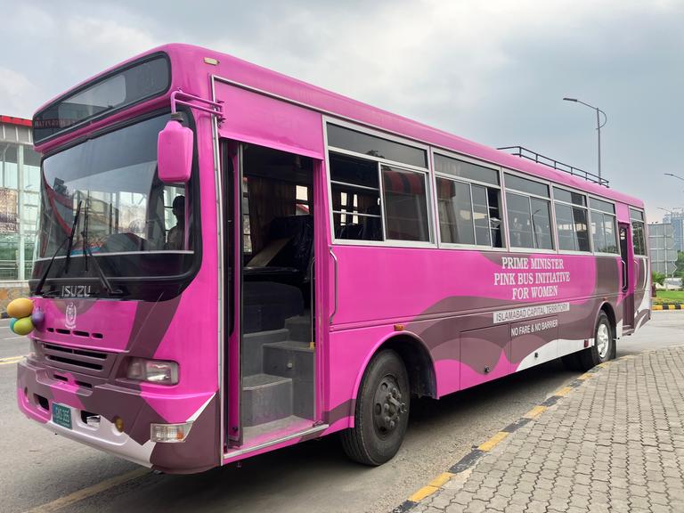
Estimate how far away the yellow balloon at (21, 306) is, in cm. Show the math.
Opposite edges: (6, 308), (33, 308)
Real size ≈ 20.8 cm
Size in pixels = 33 - 6 = 27 px
Focal length ≈ 550 px
Depth = focal length × real size / size in pixels = 550 × 20.8 / 27 = 423.7 cm
